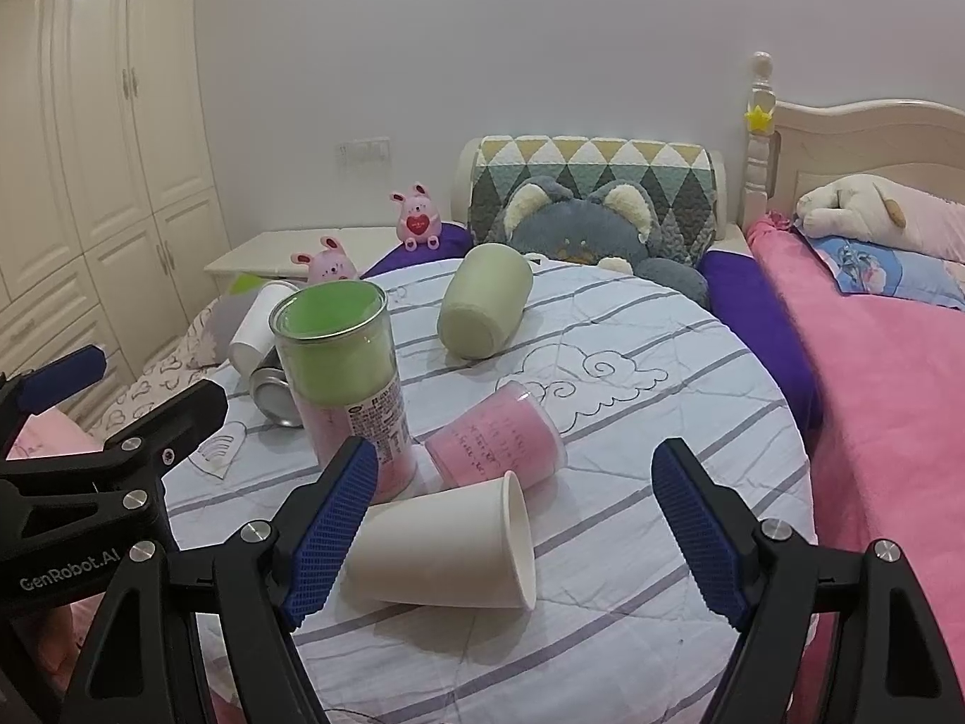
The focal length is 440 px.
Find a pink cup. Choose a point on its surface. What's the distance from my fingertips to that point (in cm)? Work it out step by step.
Where the fingertips would meet: at (517, 451), depth ≈ 12.9 cm
Pink cup: at (506, 432), depth ≈ 24.1 cm
Ahead = object depth − fingertip depth = 24.1 − 12.9 = 11.2 cm
Right of the fingertips ≈ -0.5 cm
Down from the fingertips ≈ 2.0 cm
Total distance = √(ahead² + right² + down²) = √(11.2² + (-0.5)² + 2.0²) = 11.4 cm
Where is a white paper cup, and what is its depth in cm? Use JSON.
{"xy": [459, 546], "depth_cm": 16.8}
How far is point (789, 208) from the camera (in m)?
1.05
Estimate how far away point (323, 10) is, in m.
1.11
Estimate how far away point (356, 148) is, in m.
1.38
